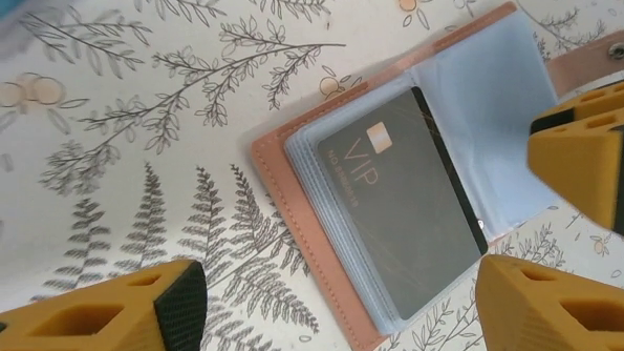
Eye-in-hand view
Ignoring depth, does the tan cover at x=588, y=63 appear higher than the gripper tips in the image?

Yes.

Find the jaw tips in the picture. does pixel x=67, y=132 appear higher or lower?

Higher.

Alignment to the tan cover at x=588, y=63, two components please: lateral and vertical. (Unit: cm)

13.5cm to the right / 0.7cm up.

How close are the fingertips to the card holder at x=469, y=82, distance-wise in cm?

13.2cm.

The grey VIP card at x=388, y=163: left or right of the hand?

Right.

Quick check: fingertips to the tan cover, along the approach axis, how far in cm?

14.5cm.

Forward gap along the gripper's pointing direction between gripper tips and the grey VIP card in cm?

8.3cm.

